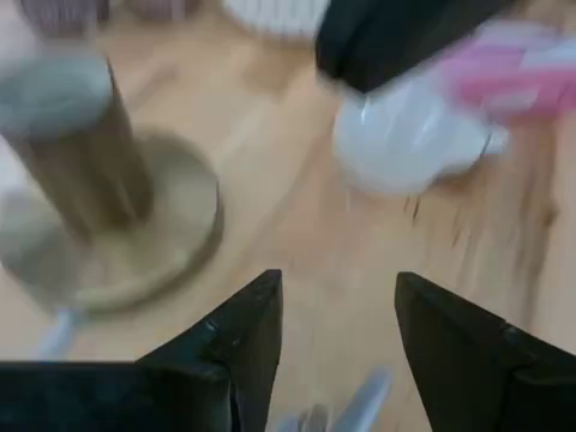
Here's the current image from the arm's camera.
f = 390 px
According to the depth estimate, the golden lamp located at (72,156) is 0.123 meters from the camera.
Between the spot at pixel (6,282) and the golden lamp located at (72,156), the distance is 0.081 meters.
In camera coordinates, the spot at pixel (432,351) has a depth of 0.080 meters.
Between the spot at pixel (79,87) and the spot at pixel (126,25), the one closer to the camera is the spot at pixel (79,87).
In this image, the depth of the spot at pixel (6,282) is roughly 0.165 meters.
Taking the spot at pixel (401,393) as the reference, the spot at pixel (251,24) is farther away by 0.138 meters.
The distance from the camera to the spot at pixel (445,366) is 0.074 meters.
